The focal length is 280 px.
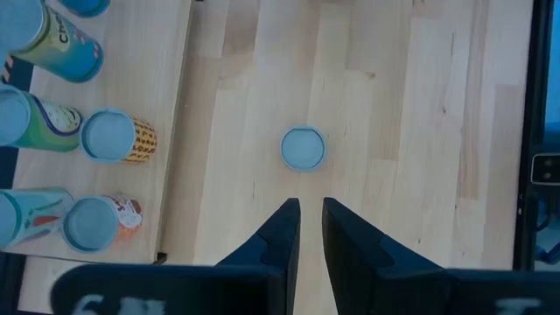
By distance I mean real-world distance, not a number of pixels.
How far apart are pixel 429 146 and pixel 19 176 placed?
1.886 feet

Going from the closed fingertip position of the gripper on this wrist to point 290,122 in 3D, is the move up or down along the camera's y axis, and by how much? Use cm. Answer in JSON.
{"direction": "up", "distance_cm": 7.6}

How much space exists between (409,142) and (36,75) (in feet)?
1.758

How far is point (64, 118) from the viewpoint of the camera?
34.0 centimetres

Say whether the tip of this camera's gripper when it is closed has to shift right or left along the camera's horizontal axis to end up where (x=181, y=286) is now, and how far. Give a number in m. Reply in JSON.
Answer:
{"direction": "left", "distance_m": 0.023}

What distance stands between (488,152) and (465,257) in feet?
0.534

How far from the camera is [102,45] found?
38.3 cm

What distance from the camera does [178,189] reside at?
1.370ft

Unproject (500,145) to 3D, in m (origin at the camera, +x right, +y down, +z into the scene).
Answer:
(0.334, -0.022, 0.429)

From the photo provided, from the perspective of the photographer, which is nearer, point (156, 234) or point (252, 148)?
point (156, 234)

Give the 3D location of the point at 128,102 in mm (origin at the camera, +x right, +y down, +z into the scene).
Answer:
(-209, -78, 380)

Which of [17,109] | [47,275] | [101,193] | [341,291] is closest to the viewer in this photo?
[341,291]

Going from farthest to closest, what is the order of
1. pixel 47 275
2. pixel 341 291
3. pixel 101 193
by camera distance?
pixel 47 275, pixel 101 193, pixel 341 291

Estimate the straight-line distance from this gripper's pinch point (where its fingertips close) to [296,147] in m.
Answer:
0.290

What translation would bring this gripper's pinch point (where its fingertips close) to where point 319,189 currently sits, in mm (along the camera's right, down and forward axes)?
(45, 24, 311)

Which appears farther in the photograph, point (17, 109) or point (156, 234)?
point (156, 234)

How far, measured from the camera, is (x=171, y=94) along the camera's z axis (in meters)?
0.381

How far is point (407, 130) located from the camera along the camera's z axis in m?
0.427

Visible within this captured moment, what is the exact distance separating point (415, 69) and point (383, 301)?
17.80 inches

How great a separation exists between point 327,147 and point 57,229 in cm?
37.6

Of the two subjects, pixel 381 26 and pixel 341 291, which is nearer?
pixel 341 291

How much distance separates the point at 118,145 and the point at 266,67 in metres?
0.231

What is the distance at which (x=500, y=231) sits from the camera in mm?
421

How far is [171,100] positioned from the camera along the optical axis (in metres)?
0.381

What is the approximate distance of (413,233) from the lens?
0.419 m

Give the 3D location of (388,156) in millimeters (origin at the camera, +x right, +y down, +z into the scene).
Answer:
(158, -6, 425)

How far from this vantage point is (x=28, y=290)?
0.406m
